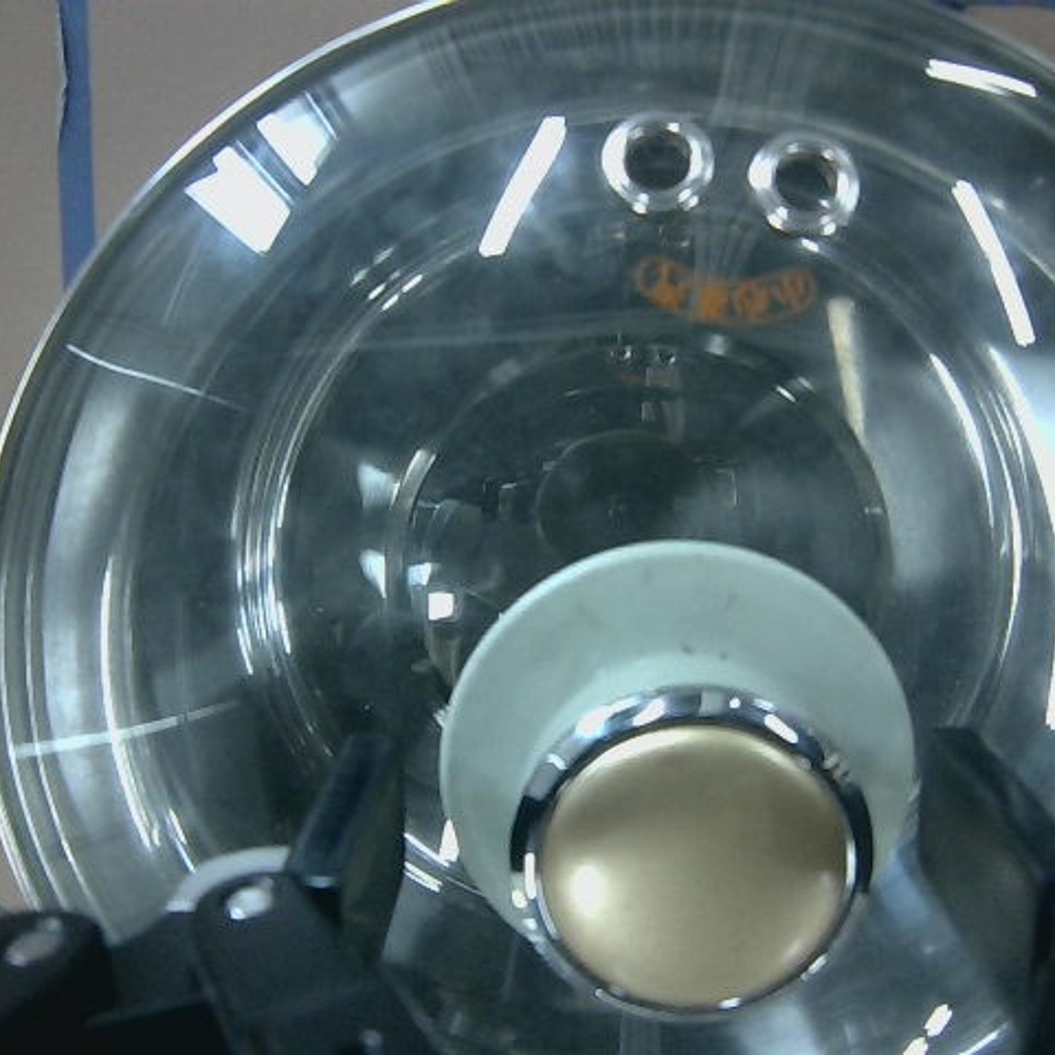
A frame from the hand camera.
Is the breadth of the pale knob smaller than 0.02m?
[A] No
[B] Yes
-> A
